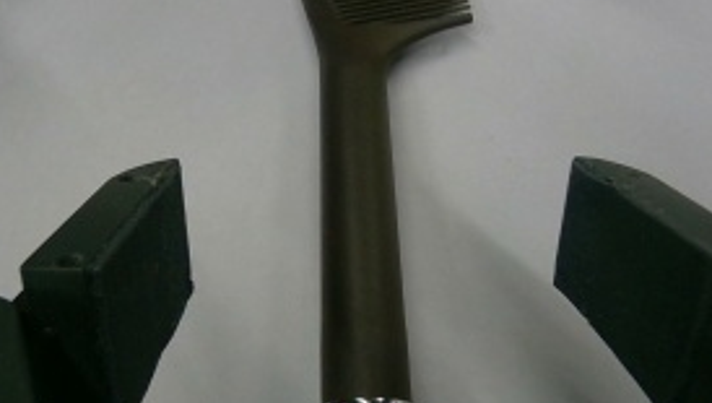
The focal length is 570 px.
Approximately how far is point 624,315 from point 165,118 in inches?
5.87

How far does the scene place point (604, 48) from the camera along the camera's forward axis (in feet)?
0.504

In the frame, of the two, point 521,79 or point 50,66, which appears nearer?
point 521,79

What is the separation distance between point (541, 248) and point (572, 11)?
0.237 ft

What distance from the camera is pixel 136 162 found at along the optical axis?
179mm

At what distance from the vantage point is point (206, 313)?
0.490 feet

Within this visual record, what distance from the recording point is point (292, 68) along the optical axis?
179 millimetres

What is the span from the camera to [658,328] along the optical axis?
3.16 inches

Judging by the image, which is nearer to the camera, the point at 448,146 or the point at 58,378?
the point at 58,378

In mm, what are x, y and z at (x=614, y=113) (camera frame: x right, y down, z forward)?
(65, -22, 145)

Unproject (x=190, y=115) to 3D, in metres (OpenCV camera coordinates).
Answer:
(-0.054, -0.028, 0.182)

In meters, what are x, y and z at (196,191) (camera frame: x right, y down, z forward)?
(-0.048, -0.003, 0.168)

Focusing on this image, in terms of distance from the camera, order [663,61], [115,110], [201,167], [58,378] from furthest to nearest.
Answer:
[115,110] → [201,167] → [663,61] → [58,378]

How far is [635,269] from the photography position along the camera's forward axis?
3.34 inches

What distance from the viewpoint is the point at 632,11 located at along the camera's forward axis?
0.157m

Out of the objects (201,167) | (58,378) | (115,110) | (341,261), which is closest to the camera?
(58,378)

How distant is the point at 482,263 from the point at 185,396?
81mm

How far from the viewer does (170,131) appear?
0.593 feet

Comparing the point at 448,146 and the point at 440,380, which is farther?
the point at 448,146

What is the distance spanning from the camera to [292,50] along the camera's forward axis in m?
0.182

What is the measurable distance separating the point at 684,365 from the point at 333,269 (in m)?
0.071

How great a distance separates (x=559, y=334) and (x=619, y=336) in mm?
37

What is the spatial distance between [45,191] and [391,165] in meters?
0.120
